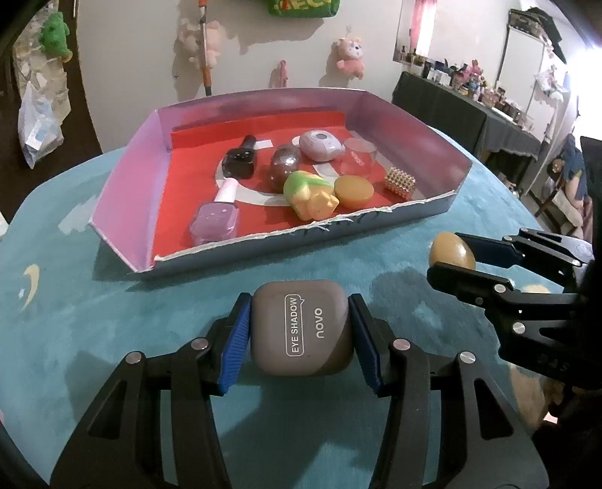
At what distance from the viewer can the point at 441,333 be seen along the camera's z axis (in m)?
0.137

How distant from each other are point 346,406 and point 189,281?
134 mm

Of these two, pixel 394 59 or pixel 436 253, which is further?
pixel 394 59

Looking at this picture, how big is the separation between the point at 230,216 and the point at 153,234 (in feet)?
0.261

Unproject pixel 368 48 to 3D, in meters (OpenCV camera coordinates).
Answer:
(0.391, -1.091, 0.942)

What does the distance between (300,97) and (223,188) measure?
194 mm

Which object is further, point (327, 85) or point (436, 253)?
point (327, 85)

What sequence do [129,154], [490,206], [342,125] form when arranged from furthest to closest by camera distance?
[342,125] > [490,206] > [129,154]

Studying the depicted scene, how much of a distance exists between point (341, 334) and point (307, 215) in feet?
0.354

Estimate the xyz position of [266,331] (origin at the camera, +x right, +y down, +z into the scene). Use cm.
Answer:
(-1.5, 4.0, 9.6)

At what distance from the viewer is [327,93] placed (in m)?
0.292

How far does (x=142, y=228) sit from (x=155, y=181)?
0.078m

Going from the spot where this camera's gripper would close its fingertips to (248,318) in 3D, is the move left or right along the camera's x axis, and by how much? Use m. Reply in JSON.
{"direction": "left", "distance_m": 0.024}

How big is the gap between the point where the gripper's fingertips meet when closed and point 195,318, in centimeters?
7.2

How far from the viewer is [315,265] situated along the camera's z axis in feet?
0.562

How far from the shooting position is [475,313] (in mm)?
146

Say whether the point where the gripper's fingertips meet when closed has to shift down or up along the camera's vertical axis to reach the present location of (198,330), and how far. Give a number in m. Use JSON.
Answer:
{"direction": "down", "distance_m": 0.024}

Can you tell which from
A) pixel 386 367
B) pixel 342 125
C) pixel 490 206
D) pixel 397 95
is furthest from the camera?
pixel 397 95

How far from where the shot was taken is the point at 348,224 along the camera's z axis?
0.161 metres

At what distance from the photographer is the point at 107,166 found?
26.0cm

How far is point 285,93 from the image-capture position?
10.84 inches

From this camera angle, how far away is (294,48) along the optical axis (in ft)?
2.874

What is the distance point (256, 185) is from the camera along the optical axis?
0.747ft

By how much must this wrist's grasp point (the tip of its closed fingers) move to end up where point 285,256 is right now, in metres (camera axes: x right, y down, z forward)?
(-0.010, -0.023, 0.044)

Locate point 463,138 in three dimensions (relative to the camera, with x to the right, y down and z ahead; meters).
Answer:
(0.812, -0.503, 0.858)

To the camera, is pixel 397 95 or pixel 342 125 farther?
pixel 397 95

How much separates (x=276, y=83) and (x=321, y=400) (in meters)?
1.288
